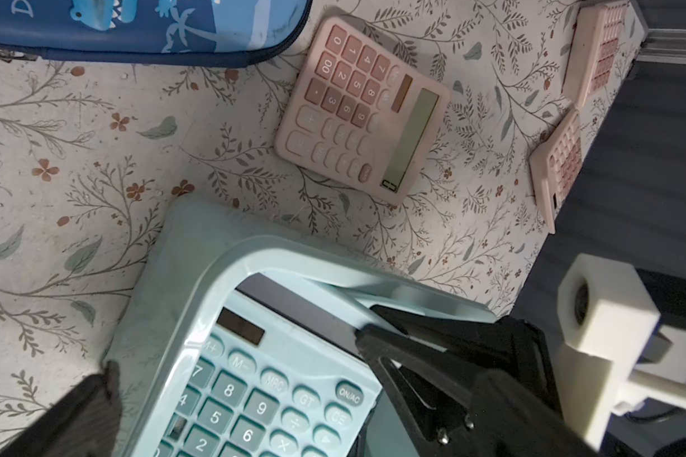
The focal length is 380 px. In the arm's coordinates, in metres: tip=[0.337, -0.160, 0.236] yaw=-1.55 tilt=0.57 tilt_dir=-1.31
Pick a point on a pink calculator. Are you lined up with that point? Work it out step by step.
Pink calculator: pixel (358, 106)
Where the gripper would land: (129, 161)
Gap right in the image ~ 0.191 m
Gap up in the image ~ 0.025 m
Image right, in the arm's axes = (cos(yaw), sin(yaw)) = (cos(-1.55), sin(-1.55)) = (0.021, -1.000)
Image up, in the arm's axes = (-sin(yaw), cos(yaw)) = (1.000, 0.021)
Move = gap right * image right + gap up * image up = 0.191 * (0.021, -1.000) + 0.025 * (1.000, 0.021) = (0.029, -0.190) m
Goal = tip + move = (0.337, -0.160) + (0.029, -0.190) = (0.366, -0.350) m
Length of the move = sqrt(0.029**2 + (-0.190)**2) = 0.192 m
Lined up (within 0.02 m)? 0.192 >= 0.02, so no
